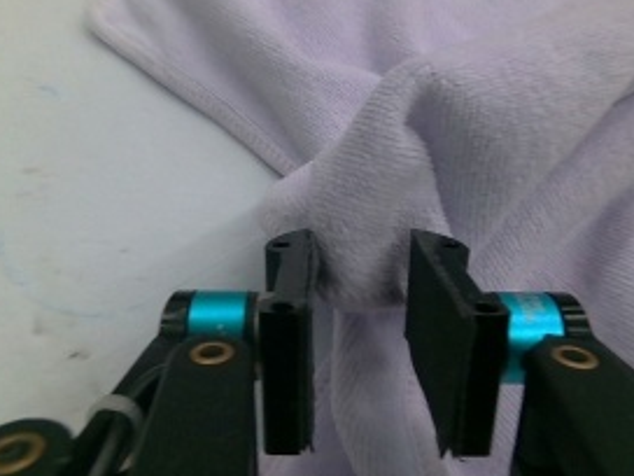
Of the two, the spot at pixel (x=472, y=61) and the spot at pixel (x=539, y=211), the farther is the spot at pixel (x=539, y=211).
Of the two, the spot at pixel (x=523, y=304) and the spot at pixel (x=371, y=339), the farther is the spot at pixel (x=371, y=339).
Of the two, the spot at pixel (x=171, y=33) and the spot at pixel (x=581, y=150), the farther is the spot at pixel (x=171, y=33).
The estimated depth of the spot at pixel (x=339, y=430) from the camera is 10.8 cm.
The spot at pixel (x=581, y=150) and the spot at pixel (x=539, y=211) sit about 2.8 cm from each other.
